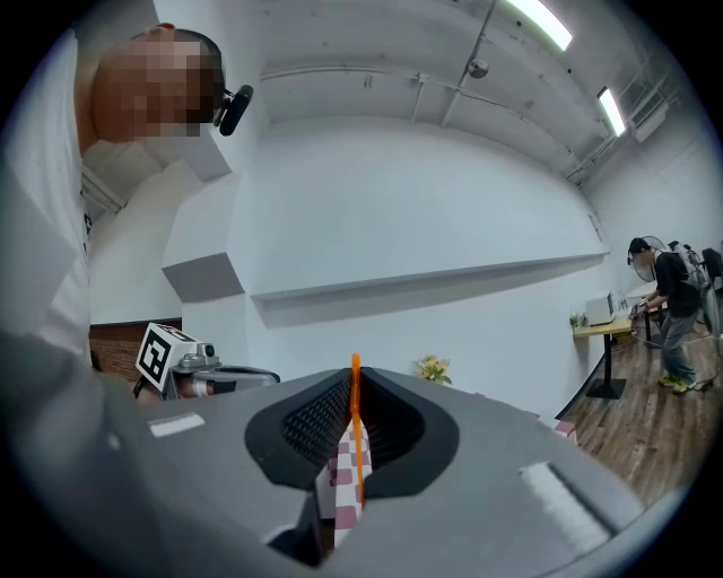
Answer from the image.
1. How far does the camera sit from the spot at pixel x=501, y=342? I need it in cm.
89.8 cm
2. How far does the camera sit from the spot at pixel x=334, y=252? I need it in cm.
78.5 cm
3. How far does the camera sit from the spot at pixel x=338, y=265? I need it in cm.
76.7 cm
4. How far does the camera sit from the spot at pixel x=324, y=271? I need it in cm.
75.6 cm
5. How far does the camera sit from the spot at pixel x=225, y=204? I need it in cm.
61.6 cm
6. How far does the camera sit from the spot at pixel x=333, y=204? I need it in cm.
85.8 cm
